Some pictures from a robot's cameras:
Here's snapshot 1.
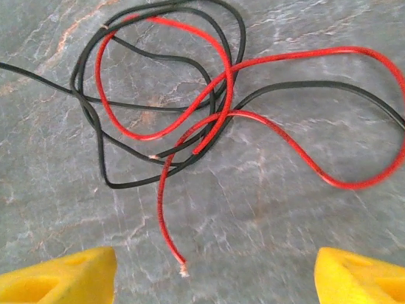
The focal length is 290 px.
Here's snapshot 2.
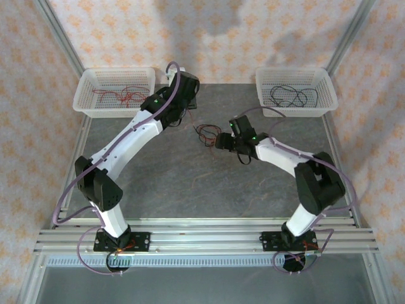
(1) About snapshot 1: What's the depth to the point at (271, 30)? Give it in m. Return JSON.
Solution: {"value_m": 0.170}
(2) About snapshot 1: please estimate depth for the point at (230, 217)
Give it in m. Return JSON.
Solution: {"value_m": 0.170}
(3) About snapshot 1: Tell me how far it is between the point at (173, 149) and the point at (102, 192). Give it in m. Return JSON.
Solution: {"value_m": 0.070}
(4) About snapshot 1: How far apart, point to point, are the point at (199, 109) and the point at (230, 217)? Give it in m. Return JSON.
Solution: {"value_m": 0.070}
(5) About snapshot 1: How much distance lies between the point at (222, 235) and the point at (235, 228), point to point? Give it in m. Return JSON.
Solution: {"value_m": 0.009}
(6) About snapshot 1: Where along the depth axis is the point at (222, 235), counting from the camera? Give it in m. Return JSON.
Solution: {"value_m": 0.171}
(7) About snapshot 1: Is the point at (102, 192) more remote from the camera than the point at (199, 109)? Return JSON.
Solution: {"value": true}
